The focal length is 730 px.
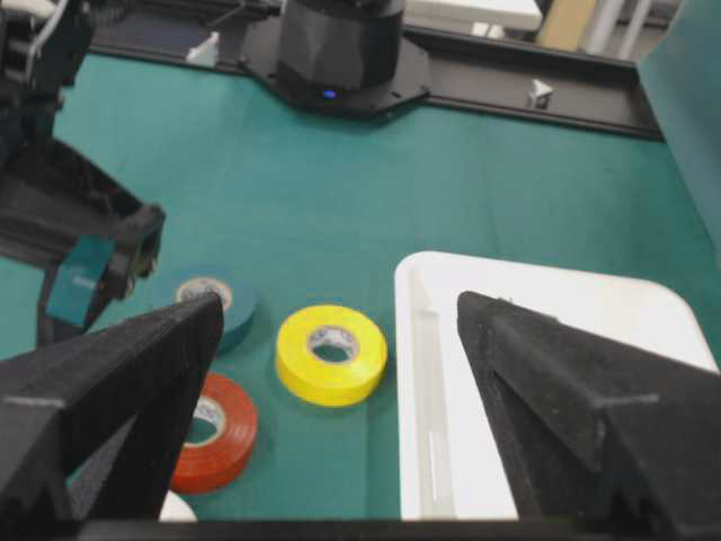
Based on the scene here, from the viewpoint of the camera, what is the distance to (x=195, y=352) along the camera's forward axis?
137 mm

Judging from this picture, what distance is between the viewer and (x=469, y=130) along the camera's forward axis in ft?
2.44

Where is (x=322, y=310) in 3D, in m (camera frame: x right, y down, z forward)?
(-0.022, 0.021, 0.497)

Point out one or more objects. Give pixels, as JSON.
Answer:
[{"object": "white case", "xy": [475, 411]}]

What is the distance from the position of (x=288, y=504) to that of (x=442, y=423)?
4.50 inches

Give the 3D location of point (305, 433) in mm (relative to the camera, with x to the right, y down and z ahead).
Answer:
(-30, 93, 444)

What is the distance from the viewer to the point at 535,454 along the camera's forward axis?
4.80 inches

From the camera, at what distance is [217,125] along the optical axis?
671mm

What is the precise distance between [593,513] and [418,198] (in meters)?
0.54

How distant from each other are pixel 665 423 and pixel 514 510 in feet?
1.22

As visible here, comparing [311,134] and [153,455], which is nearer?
[153,455]

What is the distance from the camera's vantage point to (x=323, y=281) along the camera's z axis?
54.5 centimetres

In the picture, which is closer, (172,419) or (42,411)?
(42,411)

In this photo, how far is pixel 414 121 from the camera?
73.9 cm

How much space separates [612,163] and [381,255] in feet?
1.02

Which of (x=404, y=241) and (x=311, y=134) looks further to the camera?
(x=311, y=134)

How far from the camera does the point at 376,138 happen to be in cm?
70.4

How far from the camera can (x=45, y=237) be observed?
1.113 feet
